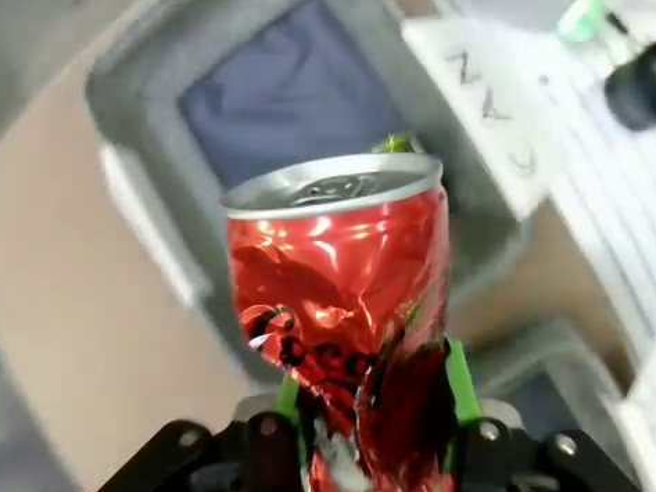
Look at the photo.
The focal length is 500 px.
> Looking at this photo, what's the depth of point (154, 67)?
40 cm.
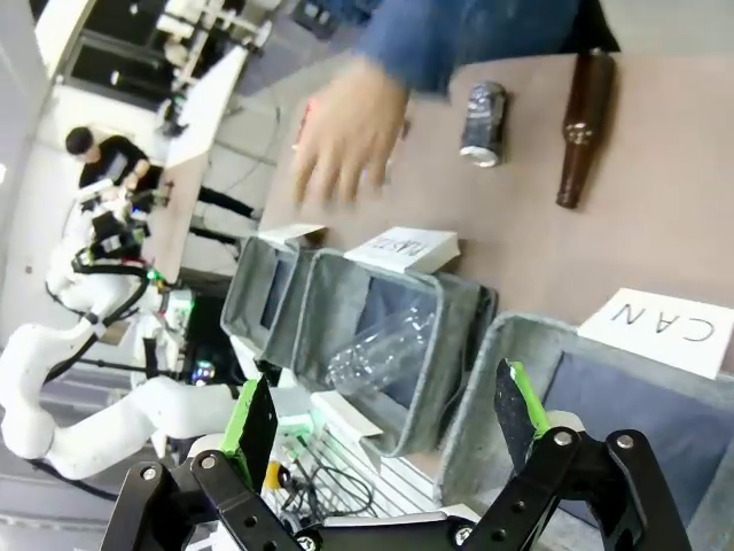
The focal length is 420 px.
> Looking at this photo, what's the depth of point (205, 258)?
305 cm.
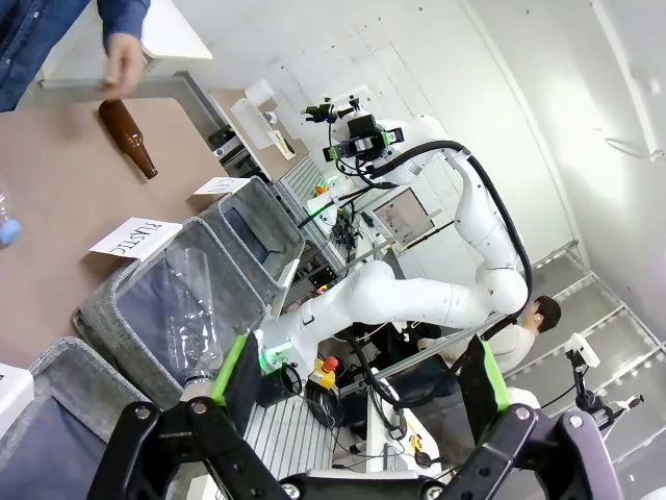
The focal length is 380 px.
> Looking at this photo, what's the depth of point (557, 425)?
9 cm.
